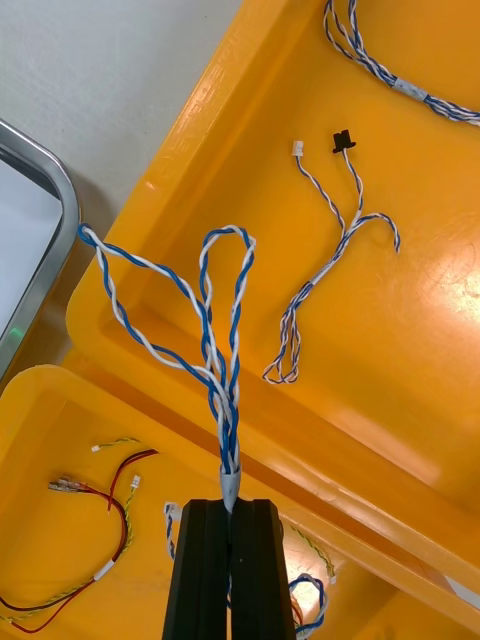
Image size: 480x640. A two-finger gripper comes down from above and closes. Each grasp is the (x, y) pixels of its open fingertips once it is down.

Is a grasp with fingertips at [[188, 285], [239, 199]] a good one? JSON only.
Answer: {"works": true}

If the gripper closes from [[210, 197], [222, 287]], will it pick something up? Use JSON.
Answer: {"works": false, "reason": "blocked"}

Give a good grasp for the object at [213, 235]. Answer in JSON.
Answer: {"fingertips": [[195, 226], [228, 255]]}

